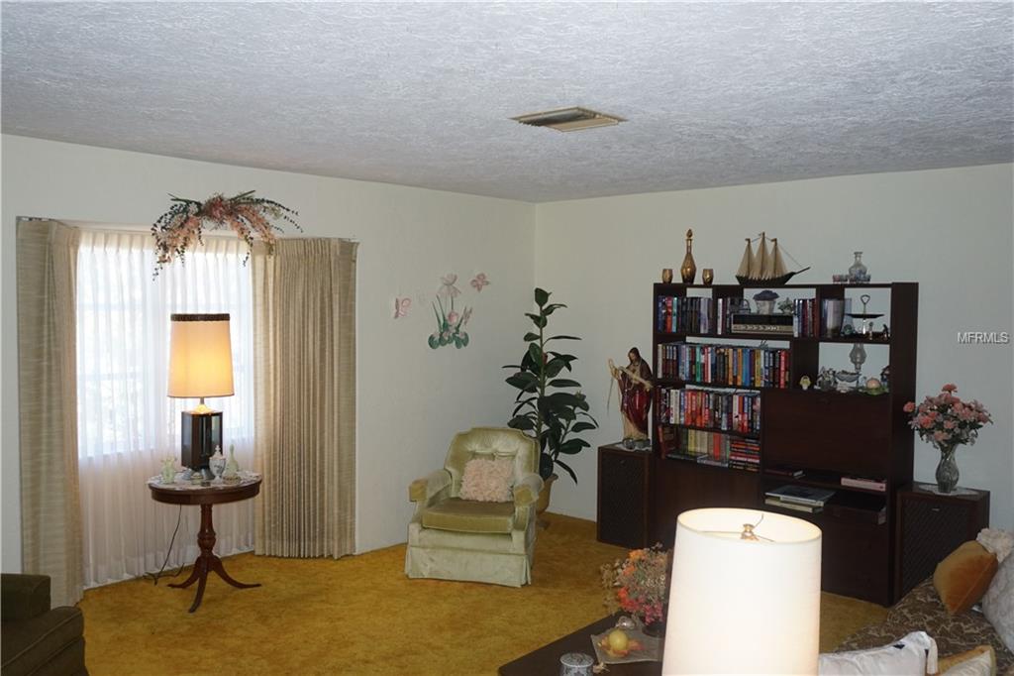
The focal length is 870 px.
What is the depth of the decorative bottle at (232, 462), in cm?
490.5
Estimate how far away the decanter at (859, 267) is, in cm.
505.7
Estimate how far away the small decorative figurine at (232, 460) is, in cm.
490.5
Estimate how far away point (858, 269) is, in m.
5.003
